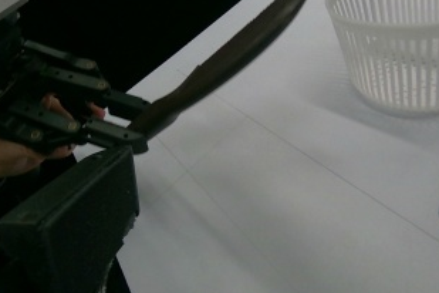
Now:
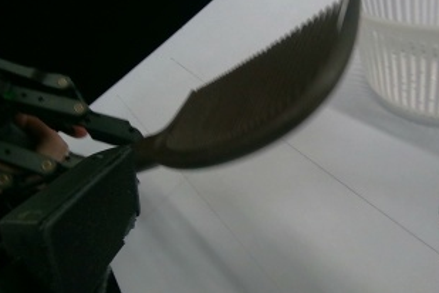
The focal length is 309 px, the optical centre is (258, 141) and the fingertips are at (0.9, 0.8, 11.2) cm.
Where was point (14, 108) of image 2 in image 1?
[47, 86]
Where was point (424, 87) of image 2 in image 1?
[399, 83]
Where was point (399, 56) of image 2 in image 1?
[375, 54]
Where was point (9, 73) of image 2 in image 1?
[47, 55]
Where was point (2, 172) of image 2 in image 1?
[35, 129]
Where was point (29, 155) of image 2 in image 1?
[57, 117]
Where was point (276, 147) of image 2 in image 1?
[269, 140]
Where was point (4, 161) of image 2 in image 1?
[37, 121]
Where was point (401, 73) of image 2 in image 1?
[378, 70]
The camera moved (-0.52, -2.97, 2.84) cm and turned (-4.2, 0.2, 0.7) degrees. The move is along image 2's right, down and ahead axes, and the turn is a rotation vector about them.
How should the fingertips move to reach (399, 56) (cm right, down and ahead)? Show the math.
In image 1: (375, 54)
Lens distortion: small
Corrected for the turn = (375, 54) rotated by (4.2, -0.2, -0.7) degrees = (375, 28)
Disparity in y = 28 - 56 = -28 px
Pixels from centre = 28 - 141 = -113 px
Depth = (focal length * move down - pixels from centre * move ahead) / disparity = (309 * (-2.97) - (-113) * 2.84) / (-28) = (-917.73 - (-320.92)) / (-28) = -596.81 / (-28) = 21.3 cm
Right of the camera = (x - centre x) * depth / focal length = (399 - 258) * 21.3 / 309 = 9.7 cm
Down from the camera = (y - centre y) * depth / focal length = (56 - 141) * 21.3 / 309 = -5.9 cm
From the fingertips = (right, down, depth) - fingertips = (9.7, -5.9, 21.3) - (0.9, 0.8, 11.2) = (8.8, -6.7, 10.1) cm
Between the fingers? no
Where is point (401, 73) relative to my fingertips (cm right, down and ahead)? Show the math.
In image 1: (378, 70)
Lens distortion: small
Corrected for the turn = (378, 70) rotated by (4.2, -0.2, -0.7) degrees = (378, 44)
Disparity in y = 44 - 73 = -29 px
Pixels from centre = 44 - 141 = -97 px
Depth = (focal length * move down - pixels from centre * move ahead) / disparity = (309 * (-2.97) - (-97) * 2.84) / (-29) = (-917.73 - (-275.48)) / (-29) = -642.25 / (-29) = 22.1 cm
Right of the camera = (x - centre x) * depth / focal length = (401 - 258) * 22.1 / 309 = 10.2 cm
Down from the camera = (y - centre y) * depth / focal length = (73 - 141) * 22.1 / 309 = -4.9 cm
From the fingertips = (right, down, depth) - fingertips = (10.2, -4.9, 22.1) - (0.9, 0.8, 11.2) = (9.3, -5.7, 10.9) cm
Between the fingers? no
